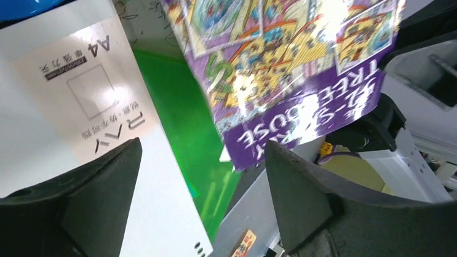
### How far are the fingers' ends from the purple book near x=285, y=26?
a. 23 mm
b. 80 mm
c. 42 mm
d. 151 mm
b. 80 mm

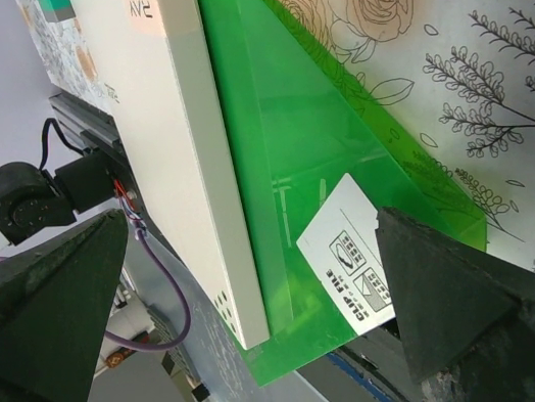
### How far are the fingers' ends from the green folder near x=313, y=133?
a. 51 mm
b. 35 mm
a. 51 mm

